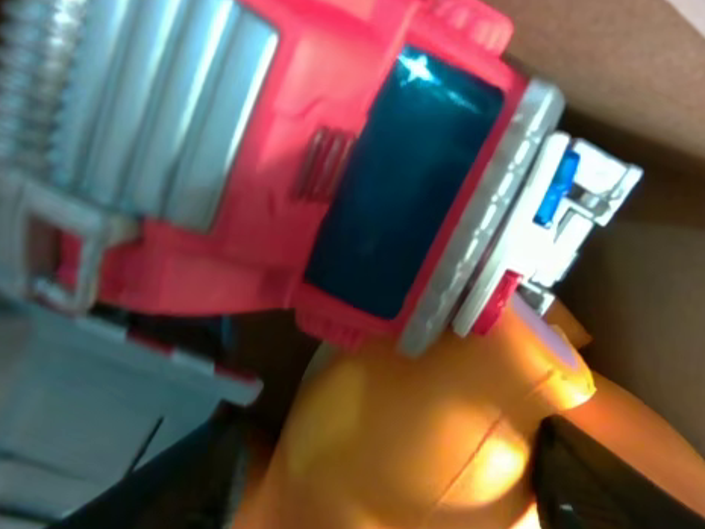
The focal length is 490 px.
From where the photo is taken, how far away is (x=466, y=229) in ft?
0.217

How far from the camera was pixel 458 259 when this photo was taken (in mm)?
67

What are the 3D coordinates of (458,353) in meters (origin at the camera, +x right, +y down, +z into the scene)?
(0.017, 0.014, 0.078)

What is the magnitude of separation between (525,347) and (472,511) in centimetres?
2.7

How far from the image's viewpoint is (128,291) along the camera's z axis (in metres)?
0.063

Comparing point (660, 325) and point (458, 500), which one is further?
point (660, 325)

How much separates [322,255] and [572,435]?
0.166 feet

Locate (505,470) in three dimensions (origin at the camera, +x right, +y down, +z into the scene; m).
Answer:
(0.024, 0.033, 0.076)

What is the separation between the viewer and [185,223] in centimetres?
6.0

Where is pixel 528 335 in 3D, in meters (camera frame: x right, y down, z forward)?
(0.029, 0.012, 0.079)

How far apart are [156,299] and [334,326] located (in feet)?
0.082

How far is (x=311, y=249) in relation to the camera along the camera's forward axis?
0.069 m

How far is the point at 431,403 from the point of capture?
0.076 m

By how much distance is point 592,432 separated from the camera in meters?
0.078

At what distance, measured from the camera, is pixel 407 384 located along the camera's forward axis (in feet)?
0.256

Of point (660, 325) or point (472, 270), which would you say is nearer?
point (472, 270)

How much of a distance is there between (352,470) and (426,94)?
0.057 metres

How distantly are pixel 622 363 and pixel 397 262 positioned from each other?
0.220 feet

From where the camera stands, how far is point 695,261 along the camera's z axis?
0.311 feet

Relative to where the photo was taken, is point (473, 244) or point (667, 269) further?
point (667, 269)

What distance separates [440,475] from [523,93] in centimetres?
5.6
